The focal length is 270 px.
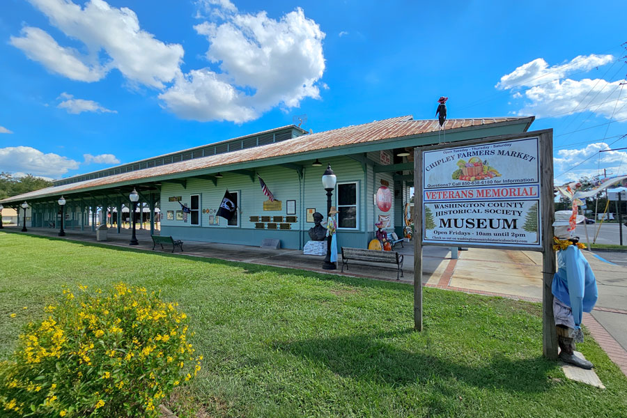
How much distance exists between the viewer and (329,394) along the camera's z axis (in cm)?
235

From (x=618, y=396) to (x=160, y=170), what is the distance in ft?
74.1

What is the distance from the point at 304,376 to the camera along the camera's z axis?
261 cm

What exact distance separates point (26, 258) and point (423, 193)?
526 inches

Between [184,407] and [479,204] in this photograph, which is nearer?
[184,407]

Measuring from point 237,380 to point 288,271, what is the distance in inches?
184

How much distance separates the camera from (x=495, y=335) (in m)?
3.46

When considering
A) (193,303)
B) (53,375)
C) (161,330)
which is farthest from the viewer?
(193,303)

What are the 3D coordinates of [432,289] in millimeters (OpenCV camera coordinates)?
(2454, 1662, 5484)

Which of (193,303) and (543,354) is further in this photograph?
(193,303)

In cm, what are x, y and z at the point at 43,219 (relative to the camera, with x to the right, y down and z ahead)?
(-3730, 149, 3669)

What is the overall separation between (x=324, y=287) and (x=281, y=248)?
631 centimetres

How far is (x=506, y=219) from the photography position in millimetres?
3258

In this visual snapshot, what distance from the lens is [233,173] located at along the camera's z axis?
13.4 m

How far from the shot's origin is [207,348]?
3133 mm

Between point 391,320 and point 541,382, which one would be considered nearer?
point 541,382

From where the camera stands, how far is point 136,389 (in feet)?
5.59

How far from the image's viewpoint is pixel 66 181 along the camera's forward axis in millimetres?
48438

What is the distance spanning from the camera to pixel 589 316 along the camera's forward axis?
423 cm

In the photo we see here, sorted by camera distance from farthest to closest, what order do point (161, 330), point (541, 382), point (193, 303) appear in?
point (193, 303)
point (541, 382)
point (161, 330)

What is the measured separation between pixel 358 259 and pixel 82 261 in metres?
9.11

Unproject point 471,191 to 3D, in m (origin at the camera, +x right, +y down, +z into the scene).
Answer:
(2.06, -0.23, 3.46)

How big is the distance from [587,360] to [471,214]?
1.90 m
